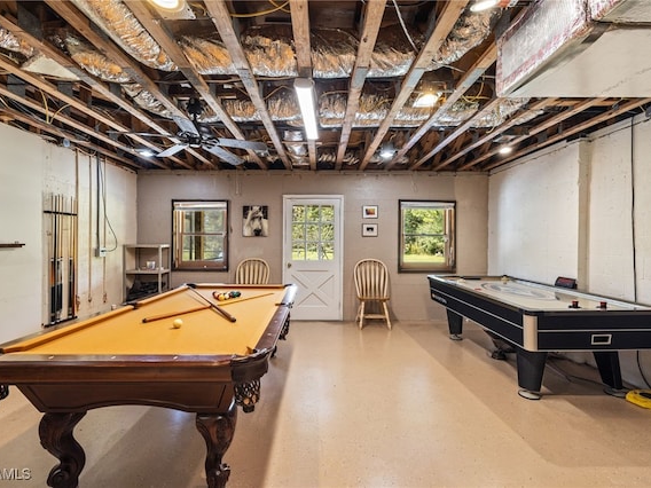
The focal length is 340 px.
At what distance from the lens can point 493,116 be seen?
3.03 metres

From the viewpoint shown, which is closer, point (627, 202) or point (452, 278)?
point (627, 202)

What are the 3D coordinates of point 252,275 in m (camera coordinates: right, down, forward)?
(-1.18, 0.51, 5.42)

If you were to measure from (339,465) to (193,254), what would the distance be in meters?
4.43

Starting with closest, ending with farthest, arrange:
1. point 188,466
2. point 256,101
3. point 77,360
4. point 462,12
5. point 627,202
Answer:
point 77,360 → point 462,12 → point 188,466 → point 256,101 → point 627,202

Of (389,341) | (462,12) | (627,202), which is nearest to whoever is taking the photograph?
(462,12)

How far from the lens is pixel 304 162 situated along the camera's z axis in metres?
4.92

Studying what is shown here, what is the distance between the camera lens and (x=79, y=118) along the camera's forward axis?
11.5ft

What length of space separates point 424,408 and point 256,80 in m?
2.79

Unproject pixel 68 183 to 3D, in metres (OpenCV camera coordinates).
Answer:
(-3.06, -0.71, 3.93)

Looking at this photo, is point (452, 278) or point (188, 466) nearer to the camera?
point (188, 466)

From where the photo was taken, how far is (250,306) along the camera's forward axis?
112 inches

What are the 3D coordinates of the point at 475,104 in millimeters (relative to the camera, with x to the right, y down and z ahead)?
(1261, -1177, 2876)

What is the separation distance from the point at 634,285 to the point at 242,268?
478 centimetres

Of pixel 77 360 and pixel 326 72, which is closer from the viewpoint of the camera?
pixel 77 360

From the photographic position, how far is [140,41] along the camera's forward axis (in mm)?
1823

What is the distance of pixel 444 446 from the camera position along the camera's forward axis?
222 centimetres

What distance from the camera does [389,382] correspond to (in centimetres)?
319

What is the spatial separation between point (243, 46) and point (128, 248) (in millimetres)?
4288

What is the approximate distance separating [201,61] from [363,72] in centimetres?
103

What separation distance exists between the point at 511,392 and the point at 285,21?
3419mm

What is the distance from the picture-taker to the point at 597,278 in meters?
3.59

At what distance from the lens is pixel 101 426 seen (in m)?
2.38
